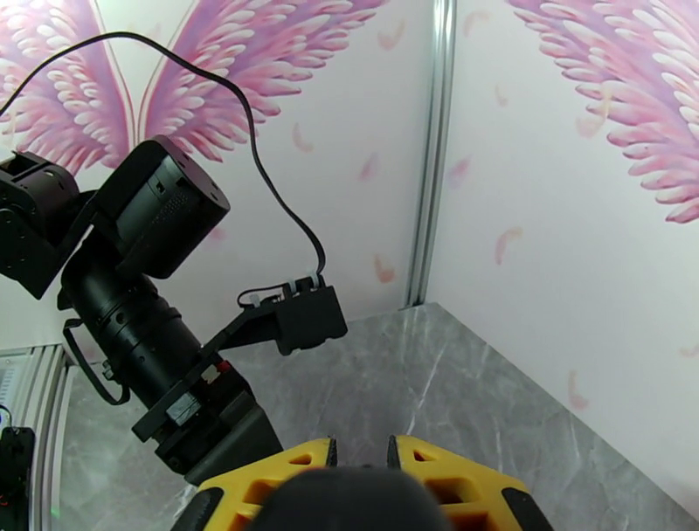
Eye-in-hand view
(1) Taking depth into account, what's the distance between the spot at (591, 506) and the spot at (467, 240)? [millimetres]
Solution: ~493 millimetres
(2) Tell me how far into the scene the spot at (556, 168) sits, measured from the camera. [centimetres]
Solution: ~45.5 centimetres
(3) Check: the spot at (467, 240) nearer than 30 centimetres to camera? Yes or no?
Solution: no
